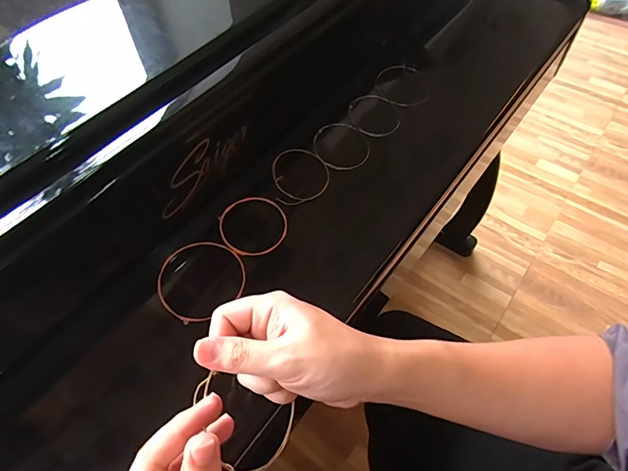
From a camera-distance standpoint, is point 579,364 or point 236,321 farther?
point 579,364

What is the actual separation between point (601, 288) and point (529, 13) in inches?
34.82

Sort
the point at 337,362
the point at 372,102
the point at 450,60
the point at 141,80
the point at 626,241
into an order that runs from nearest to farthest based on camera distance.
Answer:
the point at 337,362, the point at 372,102, the point at 141,80, the point at 450,60, the point at 626,241

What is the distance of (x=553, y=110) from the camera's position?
1.696m

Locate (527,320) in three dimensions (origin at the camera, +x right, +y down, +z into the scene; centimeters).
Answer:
(61.4, 24.4, 119.0)

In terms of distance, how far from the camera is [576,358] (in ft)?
1.017

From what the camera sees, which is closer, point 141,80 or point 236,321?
point 236,321

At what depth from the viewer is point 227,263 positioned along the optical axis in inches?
36.99

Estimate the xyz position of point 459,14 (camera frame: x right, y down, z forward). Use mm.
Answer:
(300, -454, 852)

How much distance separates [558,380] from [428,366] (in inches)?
4.02

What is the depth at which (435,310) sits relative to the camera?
1217mm

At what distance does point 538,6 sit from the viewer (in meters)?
0.732

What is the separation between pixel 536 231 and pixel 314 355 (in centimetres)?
134.2

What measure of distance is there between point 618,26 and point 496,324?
184.0 centimetres

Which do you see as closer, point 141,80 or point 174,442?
point 174,442

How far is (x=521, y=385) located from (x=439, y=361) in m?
0.065

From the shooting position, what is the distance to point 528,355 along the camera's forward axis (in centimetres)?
30.7

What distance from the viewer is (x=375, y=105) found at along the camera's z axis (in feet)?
1.747

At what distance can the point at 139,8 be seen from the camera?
28.69 inches

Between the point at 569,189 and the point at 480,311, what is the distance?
0.635m

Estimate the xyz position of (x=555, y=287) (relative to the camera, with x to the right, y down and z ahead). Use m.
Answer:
(0.731, 0.157, 1.254)

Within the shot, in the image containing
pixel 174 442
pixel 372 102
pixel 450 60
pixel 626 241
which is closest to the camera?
pixel 174 442

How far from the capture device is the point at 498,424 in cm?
30.8
